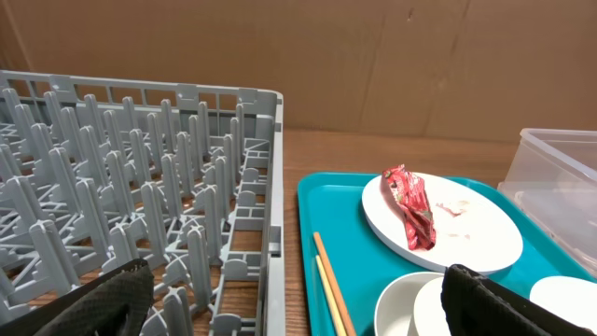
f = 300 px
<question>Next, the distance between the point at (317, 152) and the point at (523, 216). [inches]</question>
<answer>12.3 in.</answer>
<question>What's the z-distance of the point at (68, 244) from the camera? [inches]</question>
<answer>11.5 in.</answer>
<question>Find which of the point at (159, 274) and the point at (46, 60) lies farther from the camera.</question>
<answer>The point at (46, 60).</answer>
